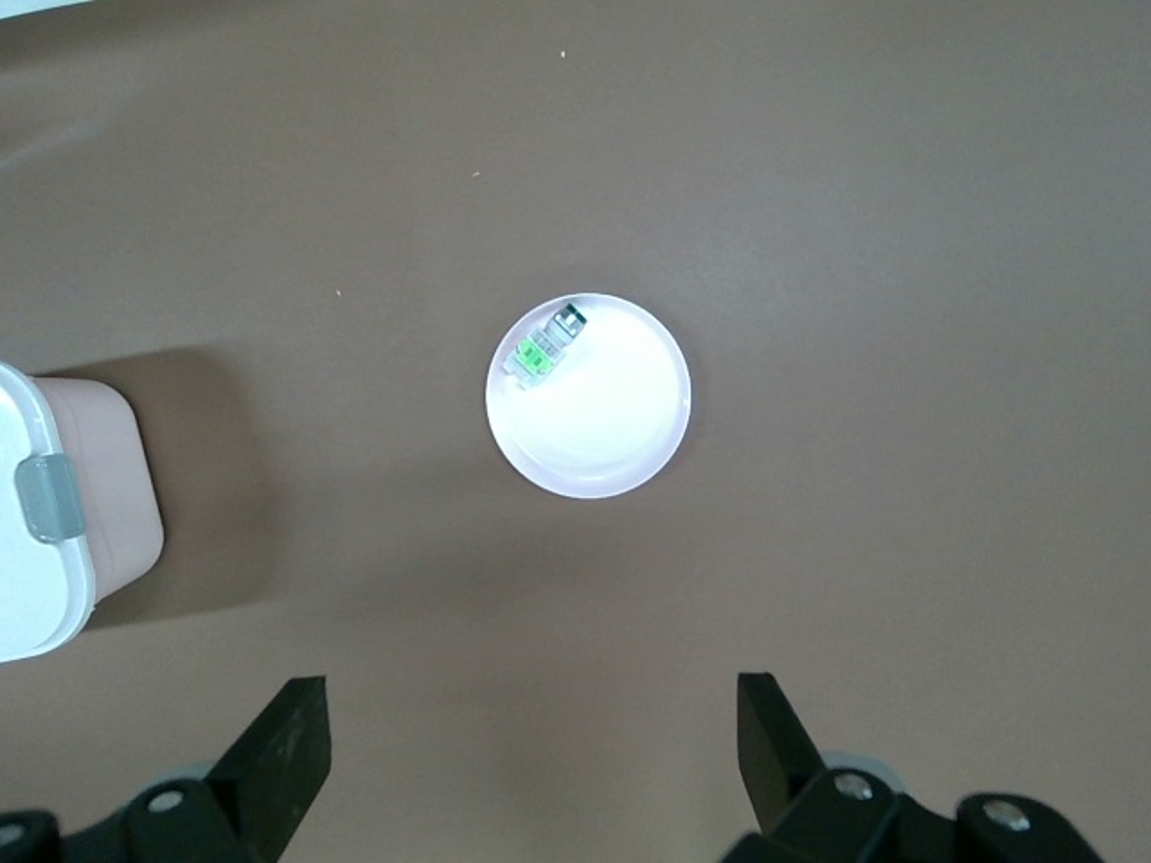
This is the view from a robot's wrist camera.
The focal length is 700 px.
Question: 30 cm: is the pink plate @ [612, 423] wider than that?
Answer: No

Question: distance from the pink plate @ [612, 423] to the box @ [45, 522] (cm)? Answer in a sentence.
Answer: It's about 45.6 cm.

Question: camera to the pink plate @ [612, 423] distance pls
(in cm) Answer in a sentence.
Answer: It's about 64.4 cm away.

